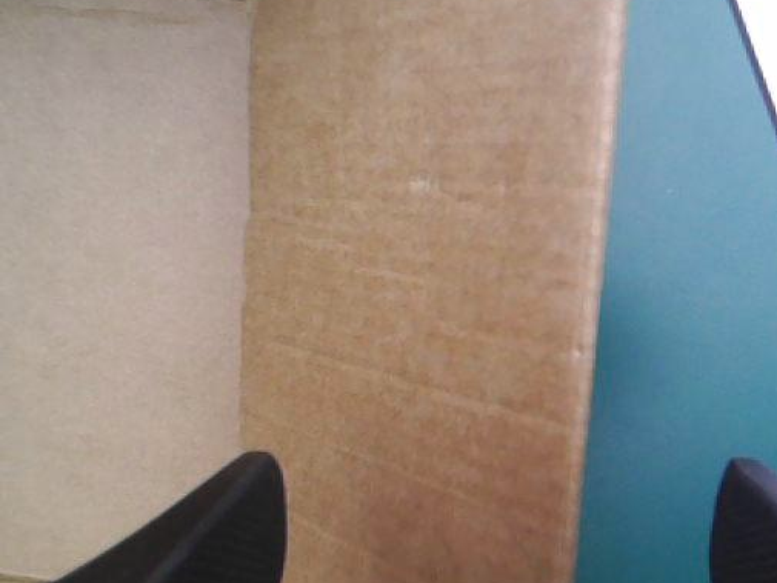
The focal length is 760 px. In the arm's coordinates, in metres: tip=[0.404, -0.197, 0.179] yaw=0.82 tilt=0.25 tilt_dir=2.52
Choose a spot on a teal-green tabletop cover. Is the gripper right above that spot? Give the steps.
Teal-green tabletop cover: pixel (730, 357)
Spot straight below the gripper: (505, 378)
Gap right in the image ≈ 0.067 m
Gap up in the image ≈ 0.008 m
Image right, in the arm's axes = (cos(yaw), sin(yaw)) = (cos(0.82), sin(0.82)) = (0.682, 0.731)
Image up, in the arm's axes = (-sin(yaw), cos(yaw)) = (-0.731, 0.682)
Move = gap right × image right + gap up × image up = 0.067 × (0.682, 0.731) + 0.008 × (-0.731, 0.682) = (0.040, 0.054) m
Goal = tip + move = (0.404, -0.197) + (0.040, 0.054) = (0.444, -0.143) m
Length of the move = √(0.040² + 0.054²) = 0.067 m
Lined up (within 0.02 m)? 0.067 ≥ 0.02, so no
